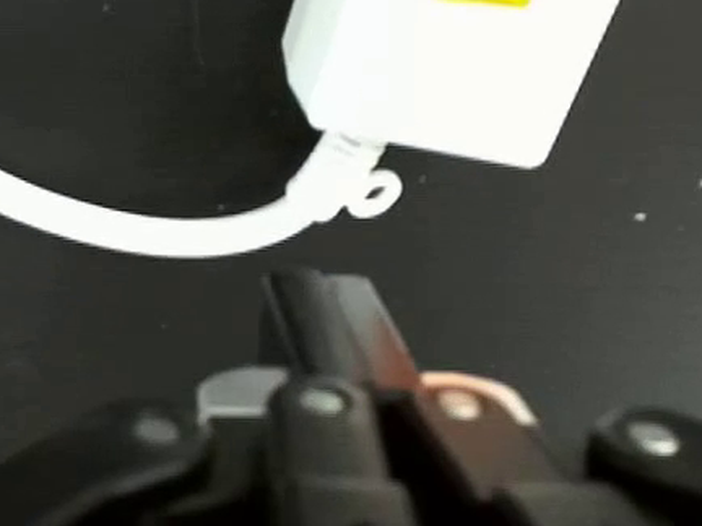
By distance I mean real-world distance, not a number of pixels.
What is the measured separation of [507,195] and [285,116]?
59mm

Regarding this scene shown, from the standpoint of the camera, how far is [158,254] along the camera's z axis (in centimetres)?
28.7

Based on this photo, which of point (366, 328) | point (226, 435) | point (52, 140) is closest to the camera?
point (226, 435)

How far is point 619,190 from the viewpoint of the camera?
301mm

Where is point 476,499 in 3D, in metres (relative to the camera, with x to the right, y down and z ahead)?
(0.011, 0.021, 0.114)

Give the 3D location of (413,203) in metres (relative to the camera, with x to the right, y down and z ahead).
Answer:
(0.014, -0.014, 0.293)

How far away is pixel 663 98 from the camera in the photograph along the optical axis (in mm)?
289

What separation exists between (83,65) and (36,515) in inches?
6.64

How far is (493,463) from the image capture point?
0.401ft

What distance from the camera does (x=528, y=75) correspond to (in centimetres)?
23.5

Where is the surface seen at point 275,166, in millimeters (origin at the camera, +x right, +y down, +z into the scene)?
(-18, -22, 278)

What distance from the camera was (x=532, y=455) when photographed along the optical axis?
0.412 ft

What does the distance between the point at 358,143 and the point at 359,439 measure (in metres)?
0.14

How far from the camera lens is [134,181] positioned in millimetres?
274

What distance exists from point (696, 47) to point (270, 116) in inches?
3.73

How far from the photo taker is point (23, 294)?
0.940ft

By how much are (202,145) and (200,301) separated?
0.145 feet

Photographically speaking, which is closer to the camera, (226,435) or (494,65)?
(226,435)

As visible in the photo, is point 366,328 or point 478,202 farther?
point 478,202

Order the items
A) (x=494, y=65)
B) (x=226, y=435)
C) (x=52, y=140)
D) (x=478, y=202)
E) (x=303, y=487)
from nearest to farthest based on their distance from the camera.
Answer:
(x=303, y=487) → (x=226, y=435) → (x=494, y=65) → (x=52, y=140) → (x=478, y=202)

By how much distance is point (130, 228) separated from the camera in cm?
27.3

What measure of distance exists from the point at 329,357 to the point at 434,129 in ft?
0.33

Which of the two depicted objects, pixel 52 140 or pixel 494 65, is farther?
pixel 52 140
